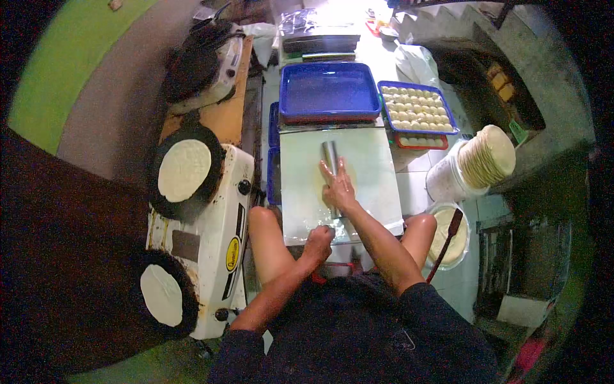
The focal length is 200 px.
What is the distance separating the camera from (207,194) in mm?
575

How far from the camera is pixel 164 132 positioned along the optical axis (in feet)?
2.035

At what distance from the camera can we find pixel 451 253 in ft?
2.023

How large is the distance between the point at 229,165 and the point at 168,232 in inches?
12.66

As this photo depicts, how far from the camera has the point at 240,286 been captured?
0.602 meters

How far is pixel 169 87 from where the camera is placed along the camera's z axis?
2.161 feet

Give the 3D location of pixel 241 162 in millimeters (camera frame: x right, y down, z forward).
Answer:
(-199, -98, 629)

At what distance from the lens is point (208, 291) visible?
1.690ft

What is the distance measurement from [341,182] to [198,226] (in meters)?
0.467

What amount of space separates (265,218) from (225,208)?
0.140 meters

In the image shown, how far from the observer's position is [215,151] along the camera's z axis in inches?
23.89

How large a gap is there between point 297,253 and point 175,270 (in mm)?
422

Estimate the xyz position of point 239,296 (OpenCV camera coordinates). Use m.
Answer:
(-0.218, 0.362, 0.594)

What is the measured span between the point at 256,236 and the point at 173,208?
305 millimetres

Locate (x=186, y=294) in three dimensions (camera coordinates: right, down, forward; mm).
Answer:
(-378, 338, 504)

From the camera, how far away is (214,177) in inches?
23.13

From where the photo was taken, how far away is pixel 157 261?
0.533 meters
